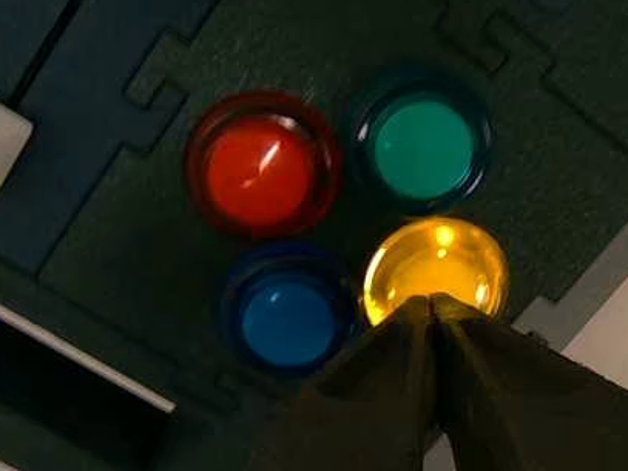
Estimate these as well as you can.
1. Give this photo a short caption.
Gripper over four colourful round objects
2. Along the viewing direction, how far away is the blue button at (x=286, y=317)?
0.146 m.
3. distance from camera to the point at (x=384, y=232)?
0.154 m.
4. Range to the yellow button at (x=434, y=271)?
0.147 m.
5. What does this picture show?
Four round, shiny objects in red, green, blue and yellow sit close together on a dark surface with jigsaw-like seams, with a dark gripper reaching over the yellow one.
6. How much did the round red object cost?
Can't tell from the photo.
